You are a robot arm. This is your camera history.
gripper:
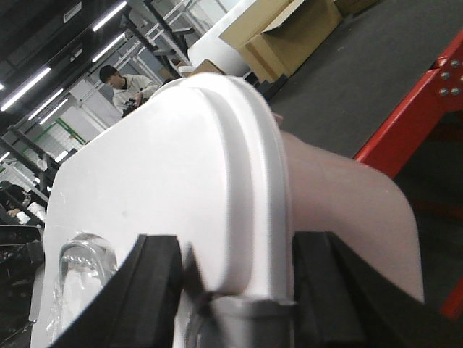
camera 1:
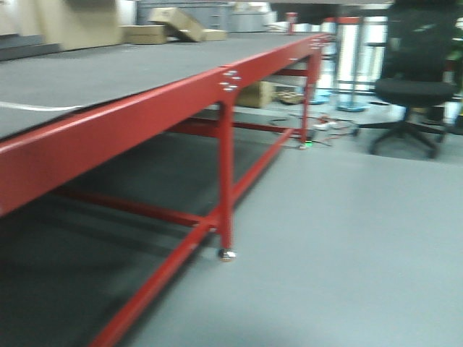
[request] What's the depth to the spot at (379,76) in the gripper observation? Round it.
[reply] I'd say 98 cm.
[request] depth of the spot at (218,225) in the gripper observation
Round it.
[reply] About 11 cm from the camera.
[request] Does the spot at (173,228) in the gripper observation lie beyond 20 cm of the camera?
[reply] No
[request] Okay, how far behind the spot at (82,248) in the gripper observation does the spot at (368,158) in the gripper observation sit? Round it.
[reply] It's 60 cm farther away.
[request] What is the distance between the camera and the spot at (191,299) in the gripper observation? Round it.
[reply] It's about 11 cm away.
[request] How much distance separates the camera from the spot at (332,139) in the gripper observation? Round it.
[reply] About 91 cm from the camera.
